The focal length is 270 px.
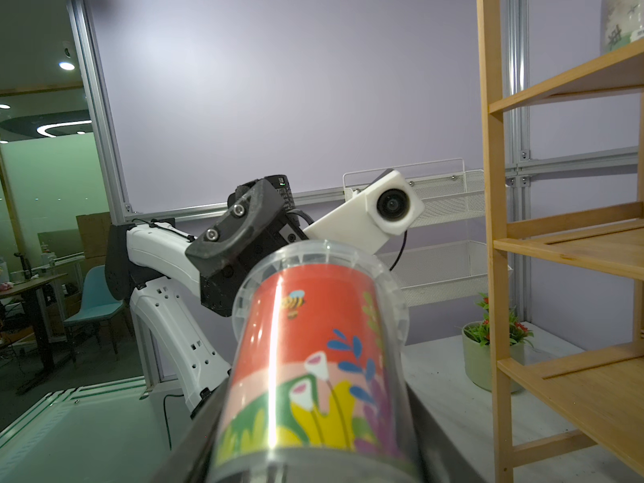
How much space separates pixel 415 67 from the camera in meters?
0.68

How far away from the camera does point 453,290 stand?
0.61 m

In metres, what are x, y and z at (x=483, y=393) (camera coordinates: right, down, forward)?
(0.312, 0.273, 0.545)

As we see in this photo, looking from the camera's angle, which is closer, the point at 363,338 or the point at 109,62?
the point at 363,338

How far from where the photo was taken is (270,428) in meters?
0.06

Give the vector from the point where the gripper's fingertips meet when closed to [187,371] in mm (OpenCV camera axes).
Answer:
(-193, 128, 295)

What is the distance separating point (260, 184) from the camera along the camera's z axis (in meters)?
0.16

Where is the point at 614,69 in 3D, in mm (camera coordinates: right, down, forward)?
(220, -121, 211)

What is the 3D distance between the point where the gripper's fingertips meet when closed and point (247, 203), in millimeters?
108

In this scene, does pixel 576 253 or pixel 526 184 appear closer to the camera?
pixel 576 253

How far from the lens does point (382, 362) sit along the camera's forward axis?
0.229 feet

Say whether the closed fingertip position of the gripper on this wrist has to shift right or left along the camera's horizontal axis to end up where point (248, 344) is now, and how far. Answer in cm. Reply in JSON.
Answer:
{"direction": "left", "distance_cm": 1.7}

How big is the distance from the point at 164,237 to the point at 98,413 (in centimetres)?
53.1

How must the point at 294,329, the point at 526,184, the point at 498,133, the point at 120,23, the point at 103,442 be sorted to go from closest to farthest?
1. the point at 294,329
2. the point at 498,133
3. the point at 103,442
4. the point at 120,23
5. the point at 526,184

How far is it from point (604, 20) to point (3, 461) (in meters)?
1.08

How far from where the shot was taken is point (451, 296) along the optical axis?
0.62 meters

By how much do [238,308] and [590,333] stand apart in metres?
0.86

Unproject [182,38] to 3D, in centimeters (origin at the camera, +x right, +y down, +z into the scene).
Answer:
(-31.9, -43.3, 59.6)

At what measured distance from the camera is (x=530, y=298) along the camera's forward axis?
0.80 m

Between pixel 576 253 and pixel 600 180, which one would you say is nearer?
pixel 576 253

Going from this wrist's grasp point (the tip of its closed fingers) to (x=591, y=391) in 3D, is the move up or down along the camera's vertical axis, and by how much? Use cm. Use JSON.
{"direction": "down", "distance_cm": 9.4}

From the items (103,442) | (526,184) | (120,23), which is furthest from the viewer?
(526,184)

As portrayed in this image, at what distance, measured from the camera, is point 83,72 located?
563mm

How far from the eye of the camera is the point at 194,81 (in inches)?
24.06

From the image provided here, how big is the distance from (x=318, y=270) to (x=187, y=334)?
1.338 ft

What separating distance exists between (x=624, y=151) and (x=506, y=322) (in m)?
0.45

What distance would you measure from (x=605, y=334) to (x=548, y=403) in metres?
0.52
